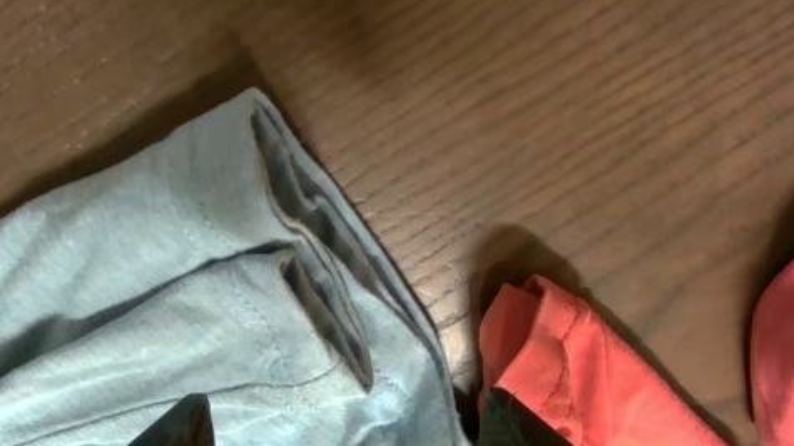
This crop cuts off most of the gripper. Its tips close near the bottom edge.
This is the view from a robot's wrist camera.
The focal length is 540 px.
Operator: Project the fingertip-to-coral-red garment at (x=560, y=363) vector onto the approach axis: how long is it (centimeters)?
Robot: approximately 5.0 centimetres
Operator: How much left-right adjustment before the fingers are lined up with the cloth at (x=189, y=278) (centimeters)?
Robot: left by 4.2 centimetres
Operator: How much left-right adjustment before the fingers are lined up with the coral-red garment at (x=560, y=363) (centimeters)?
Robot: right by 6.0 centimetres
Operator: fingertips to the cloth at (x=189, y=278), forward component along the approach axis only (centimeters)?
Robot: approximately 5.7 centimetres
